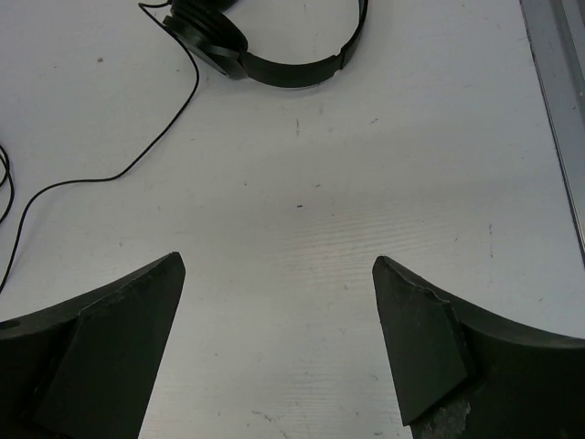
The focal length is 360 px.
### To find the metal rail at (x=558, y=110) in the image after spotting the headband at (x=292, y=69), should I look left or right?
right

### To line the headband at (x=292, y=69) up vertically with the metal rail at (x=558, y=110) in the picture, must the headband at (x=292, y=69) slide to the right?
yes

